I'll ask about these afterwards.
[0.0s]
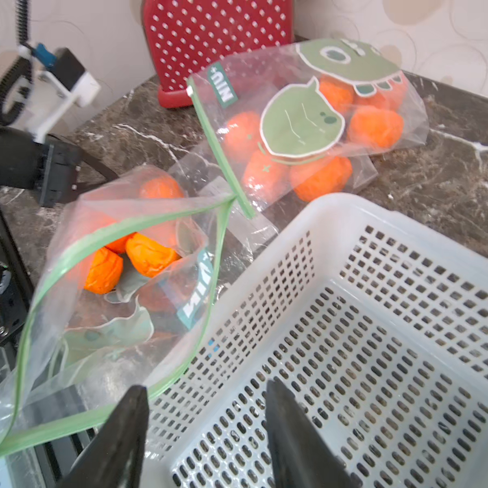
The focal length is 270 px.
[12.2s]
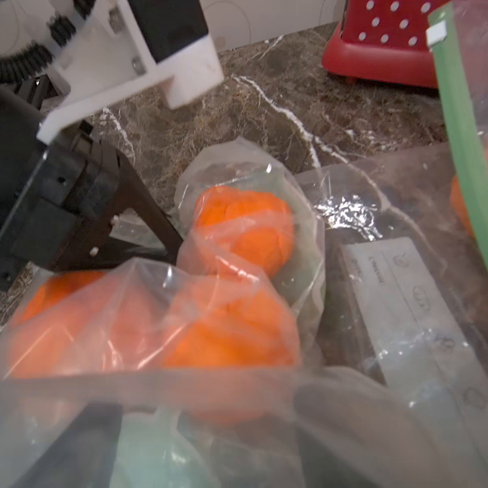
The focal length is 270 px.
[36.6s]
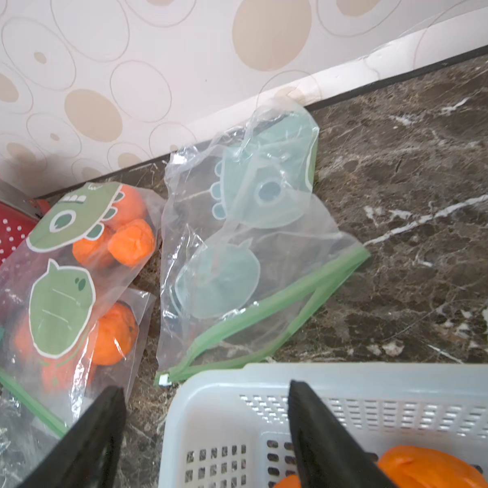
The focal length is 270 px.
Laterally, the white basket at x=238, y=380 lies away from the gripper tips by 2.2 cm to the right.
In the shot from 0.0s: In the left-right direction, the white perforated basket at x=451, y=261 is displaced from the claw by 19.9 cm to the right.
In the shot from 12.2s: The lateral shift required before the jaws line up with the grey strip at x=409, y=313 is 12.5 cm to the right.
